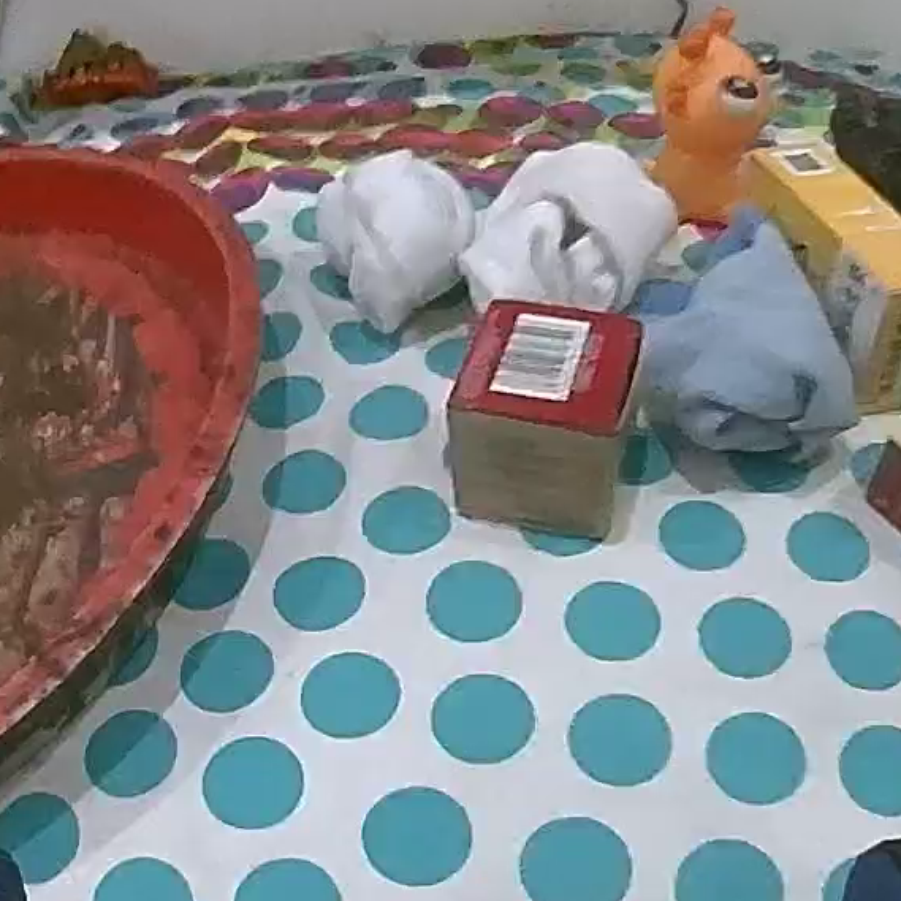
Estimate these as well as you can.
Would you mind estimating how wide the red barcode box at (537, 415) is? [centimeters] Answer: 4.3
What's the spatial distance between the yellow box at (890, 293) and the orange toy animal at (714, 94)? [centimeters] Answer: 11.3
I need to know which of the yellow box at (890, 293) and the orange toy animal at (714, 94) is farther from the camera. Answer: orange toy animal
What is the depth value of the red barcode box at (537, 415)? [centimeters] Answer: 23.4
